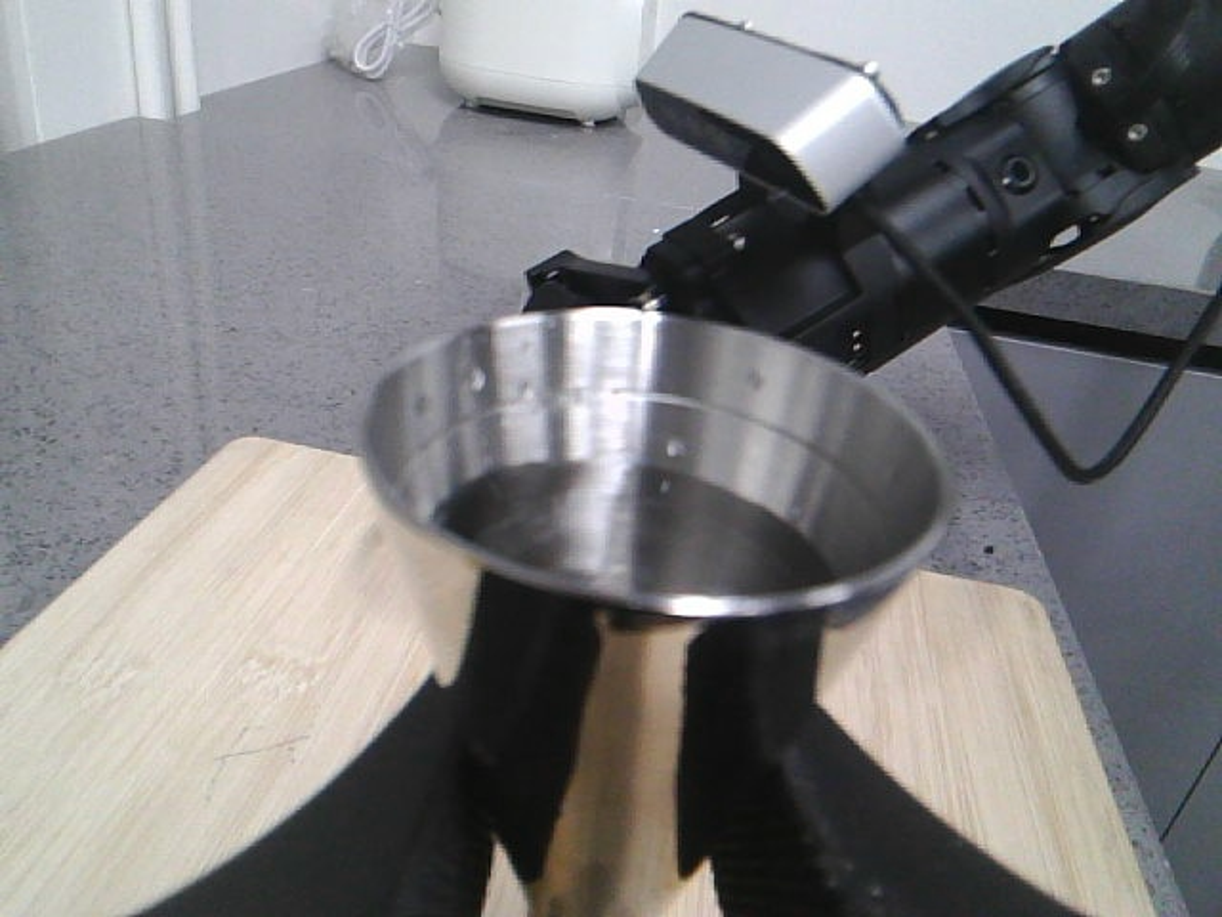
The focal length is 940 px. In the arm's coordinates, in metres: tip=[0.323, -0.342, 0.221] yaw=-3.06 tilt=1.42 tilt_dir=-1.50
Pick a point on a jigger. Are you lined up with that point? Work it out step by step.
Jigger: at (650, 480)
Where the gripper would land, going straight down: (608, 688)
Offset right in the picture ~ 0.002 m
Offset up in the picture ~ 0.002 m
Picture right, in the arm's axes = (cos(yaw), sin(yaw)) = (cos(-3.06), sin(-3.06)) = (-0.997, -0.082)
Picture up, in the arm's axes = (-sin(yaw), cos(yaw)) = (0.082, -0.997)
Move = offset right * picture right + offset up * picture up = 0.002 * (-0.997, -0.082) + 0.002 * (0.082, -0.997) = (-0.002, -0.002) m
Goal = tip + move = (0.323, -0.342) + (-0.002, -0.002) = (0.321, -0.344) m
Length of the move = sqrt((-0.002)**2 + (-0.002)**2) = 0.003 m
Lined up (within 0.02 m)? 0.003 < 0.02, so yes
